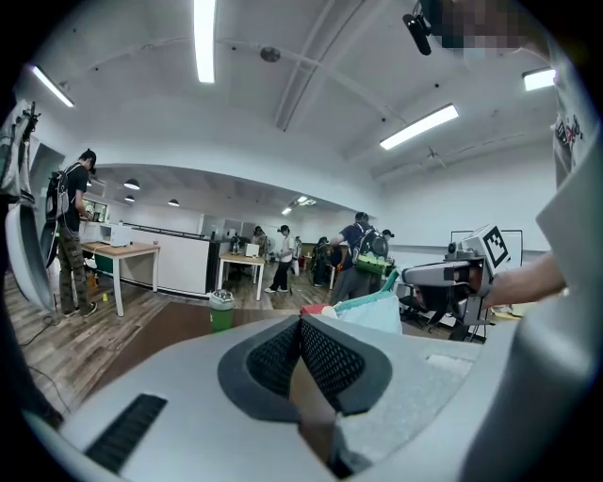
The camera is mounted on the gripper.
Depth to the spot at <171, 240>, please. 185 centimetres
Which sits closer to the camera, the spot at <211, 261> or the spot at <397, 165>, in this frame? The spot at <211, 261>
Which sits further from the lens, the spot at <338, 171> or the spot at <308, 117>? The spot at <338, 171>
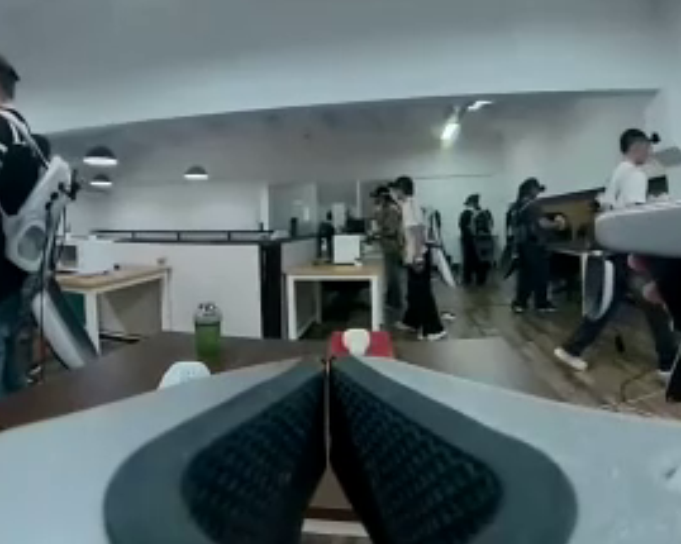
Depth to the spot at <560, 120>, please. 478 centimetres
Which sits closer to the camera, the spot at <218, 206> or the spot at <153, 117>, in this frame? The spot at <153, 117>
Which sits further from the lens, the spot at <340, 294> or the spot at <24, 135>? The spot at <340, 294>
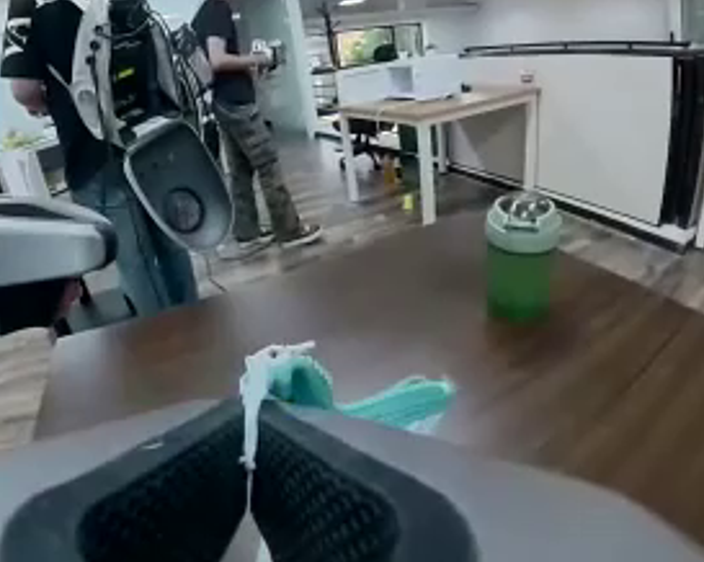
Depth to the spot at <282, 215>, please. 258 centimetres
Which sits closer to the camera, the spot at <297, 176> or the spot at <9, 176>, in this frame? The spot at <9, 176>
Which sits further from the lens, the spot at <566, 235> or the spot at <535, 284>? The spot at <566, 235>
